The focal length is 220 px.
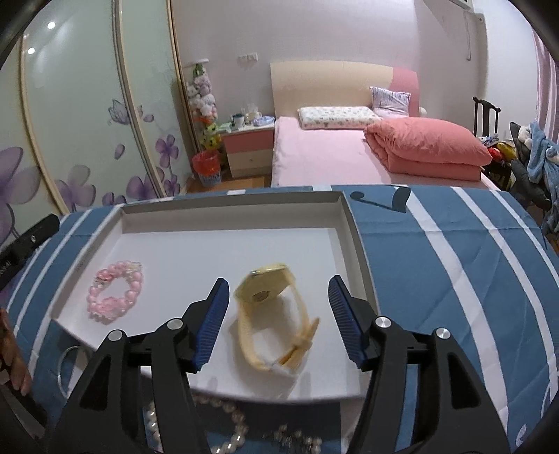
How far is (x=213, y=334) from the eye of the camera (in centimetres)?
8.2

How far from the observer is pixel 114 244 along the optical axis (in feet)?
0.829

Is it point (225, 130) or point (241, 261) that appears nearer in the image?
point (241, 261)

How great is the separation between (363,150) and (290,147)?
1.472ft

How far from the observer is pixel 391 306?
16.0 centimetres

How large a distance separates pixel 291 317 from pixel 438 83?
2688mm

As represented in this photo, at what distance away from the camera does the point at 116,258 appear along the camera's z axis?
23.5 cm

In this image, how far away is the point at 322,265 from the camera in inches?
8.03

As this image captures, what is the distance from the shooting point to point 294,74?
62.46 inches

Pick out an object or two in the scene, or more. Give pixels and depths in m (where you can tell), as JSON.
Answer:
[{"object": "pink bead bracelet", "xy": [115, 293]}, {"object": "thin ring bangle", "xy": [66, 367]}, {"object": "yellow wristwatch", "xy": [273, 314], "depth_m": 0.167}, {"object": "white shallow tray", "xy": [231, 206], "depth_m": 0.259}, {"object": "pearl necklace", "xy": [227, 430]}]

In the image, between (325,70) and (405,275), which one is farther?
(325,70)

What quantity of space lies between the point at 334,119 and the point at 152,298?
1655 millimetres

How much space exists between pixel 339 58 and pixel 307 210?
2.042 m

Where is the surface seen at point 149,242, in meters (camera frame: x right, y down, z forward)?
(-0.175, 0.021, 0.253)

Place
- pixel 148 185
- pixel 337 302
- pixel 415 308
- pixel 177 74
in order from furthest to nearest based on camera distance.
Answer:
1. pixel 177 74
2. pixel 148 185
3. pixel 415 308
4. pixel 337 302

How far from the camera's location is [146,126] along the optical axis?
4.018 ft

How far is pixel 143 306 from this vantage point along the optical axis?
0.177m

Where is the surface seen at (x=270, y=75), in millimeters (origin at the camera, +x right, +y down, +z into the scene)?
(-82, -1394, 1632)
